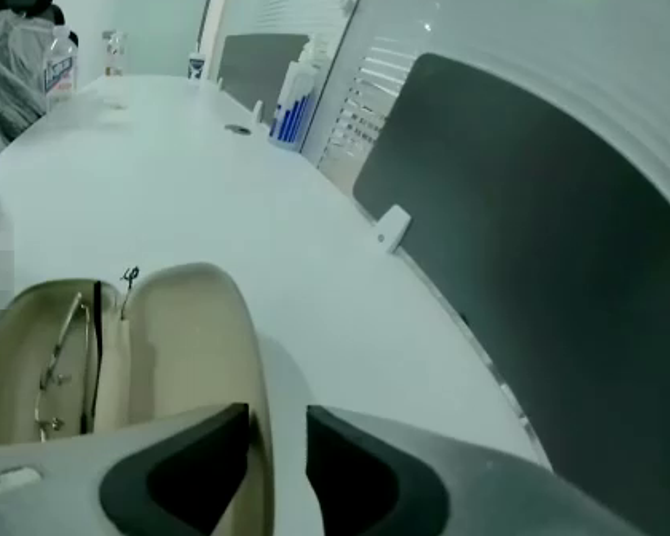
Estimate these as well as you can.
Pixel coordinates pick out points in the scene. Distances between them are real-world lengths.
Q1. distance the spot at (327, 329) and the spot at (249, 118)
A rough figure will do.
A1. 70 centimeters

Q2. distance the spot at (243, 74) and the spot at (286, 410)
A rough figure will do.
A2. 102 centimeters

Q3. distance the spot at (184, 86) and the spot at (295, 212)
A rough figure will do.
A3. 97 centimeters

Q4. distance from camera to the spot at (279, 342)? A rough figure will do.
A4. 19 centimeters

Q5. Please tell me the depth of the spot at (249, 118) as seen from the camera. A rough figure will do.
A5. 63 centimeters

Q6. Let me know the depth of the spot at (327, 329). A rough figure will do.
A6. 22 centimeters

